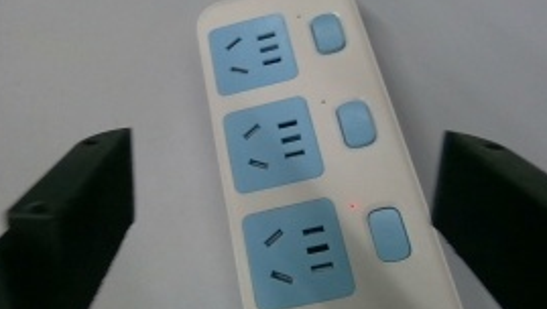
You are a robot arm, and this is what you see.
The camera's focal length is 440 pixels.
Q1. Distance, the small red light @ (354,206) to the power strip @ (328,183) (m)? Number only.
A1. 0.012

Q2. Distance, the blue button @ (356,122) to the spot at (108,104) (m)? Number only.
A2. 0.128

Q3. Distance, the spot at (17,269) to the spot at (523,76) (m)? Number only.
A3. 0.203

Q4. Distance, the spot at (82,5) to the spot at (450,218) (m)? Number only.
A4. 0.231

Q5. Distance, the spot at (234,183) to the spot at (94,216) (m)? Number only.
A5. 0.093

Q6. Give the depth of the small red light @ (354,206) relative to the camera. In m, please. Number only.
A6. 0.161

